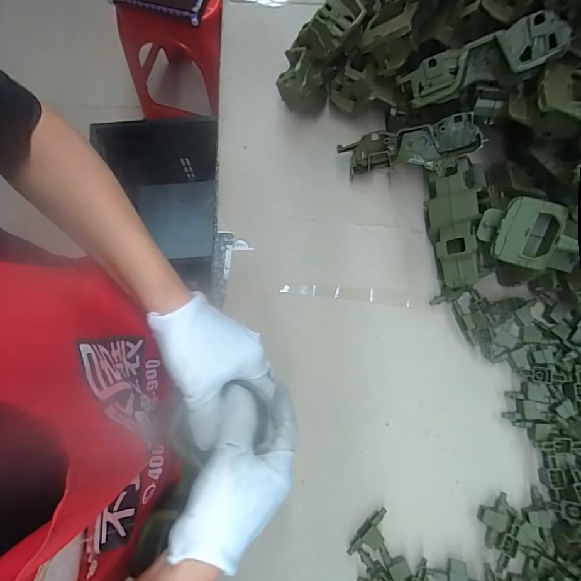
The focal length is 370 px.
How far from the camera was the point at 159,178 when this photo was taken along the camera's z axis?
129.6 cm

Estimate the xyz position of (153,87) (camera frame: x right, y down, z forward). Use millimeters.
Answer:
(-588, -867, 1592)

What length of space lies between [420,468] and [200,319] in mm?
382

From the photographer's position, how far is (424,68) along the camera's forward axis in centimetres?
48.3

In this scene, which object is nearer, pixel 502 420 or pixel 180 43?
pixel 502 420

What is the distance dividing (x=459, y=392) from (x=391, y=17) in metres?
0.517

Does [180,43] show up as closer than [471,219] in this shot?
No

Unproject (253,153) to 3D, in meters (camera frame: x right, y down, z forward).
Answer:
(-0.059, -0.219, 0.595)

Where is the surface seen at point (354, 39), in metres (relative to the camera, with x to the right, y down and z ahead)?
(0.085, -0.336, 0.501)

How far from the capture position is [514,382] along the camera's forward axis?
1.688 feet

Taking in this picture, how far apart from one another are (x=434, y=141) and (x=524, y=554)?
0.548m

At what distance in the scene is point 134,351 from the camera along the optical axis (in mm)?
287

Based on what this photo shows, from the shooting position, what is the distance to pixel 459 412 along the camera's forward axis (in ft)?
1.679

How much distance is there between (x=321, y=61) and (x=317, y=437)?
1.714 feet

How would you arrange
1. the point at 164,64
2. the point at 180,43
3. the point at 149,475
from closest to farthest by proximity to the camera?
the point at 149,475, the point at 180,43, the point at 164,64

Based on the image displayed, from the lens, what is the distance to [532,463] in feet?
1.622

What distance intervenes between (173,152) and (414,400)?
1040mm

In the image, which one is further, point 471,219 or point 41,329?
point 471,219

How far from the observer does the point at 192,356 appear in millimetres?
278

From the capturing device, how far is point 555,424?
19.50 inches

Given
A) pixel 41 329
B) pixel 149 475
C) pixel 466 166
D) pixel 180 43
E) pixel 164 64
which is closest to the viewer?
pixel 41 329

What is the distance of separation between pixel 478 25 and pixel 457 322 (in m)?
0.388

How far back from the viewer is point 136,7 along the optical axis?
933 millimetres
